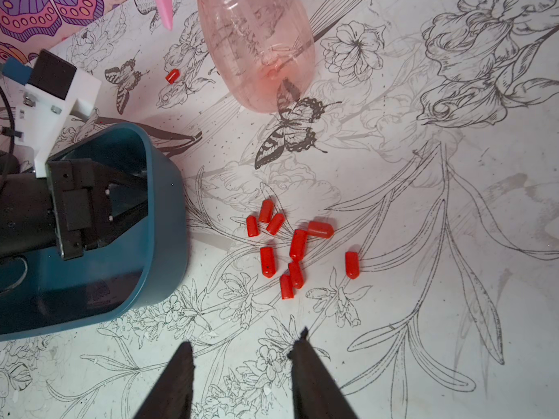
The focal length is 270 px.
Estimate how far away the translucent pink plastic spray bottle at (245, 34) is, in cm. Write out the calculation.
True size ≈ 8.0 cm
Opposite edges: (207, 45), (307, 18)
Size in the image = √((307 - 207)² + (45 - 18)²) = 104 px
Depth = focal length · true size / size in the image = 270 · 8.0 / 104 = 20.8 cm
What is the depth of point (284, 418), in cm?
19.8
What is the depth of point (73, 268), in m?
0.325
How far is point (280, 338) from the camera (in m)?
0.212
